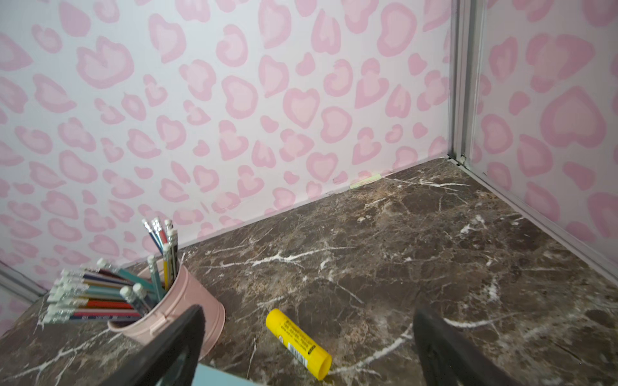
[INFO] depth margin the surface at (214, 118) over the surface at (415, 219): 69 mm
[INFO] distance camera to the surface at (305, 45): 385 mm
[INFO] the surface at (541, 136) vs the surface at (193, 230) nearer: the surface at (541, 136)
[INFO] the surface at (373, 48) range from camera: 392 mm
